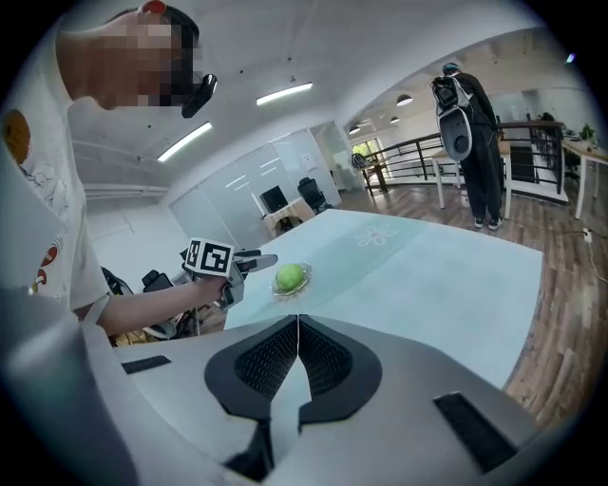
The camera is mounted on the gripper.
1. what depth is the surface at [258, 116] at
Measure in metres.
About 2.97 metres
2. How much distance lies between the surface at [205, 330] and the surface at [424, 169], point to point (metres)?
About 4.91 metres
3. Along the viewing direction, how far away is the surface at [285, 209] (metres)?
About 2.88 metres
4. Tell me the distance between the camera and the surface at [237, 319]. Measure in metres.
About 0.45 metres
5. please estimate depth for the surface at [205, 330]
Measure in metres.
About 1.67 metres
